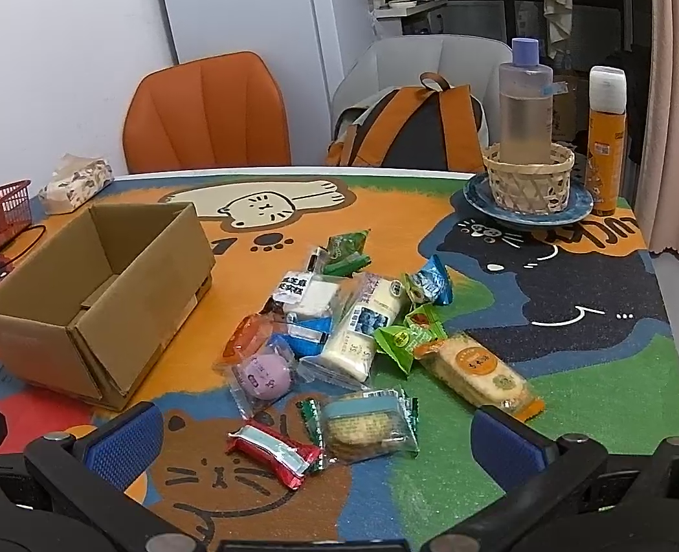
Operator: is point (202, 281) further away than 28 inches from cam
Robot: no
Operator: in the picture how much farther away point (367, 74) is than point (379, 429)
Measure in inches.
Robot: 30.6 inches
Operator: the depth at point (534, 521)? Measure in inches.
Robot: 2.4 inches
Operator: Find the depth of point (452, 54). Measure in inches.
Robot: 39.7 inches
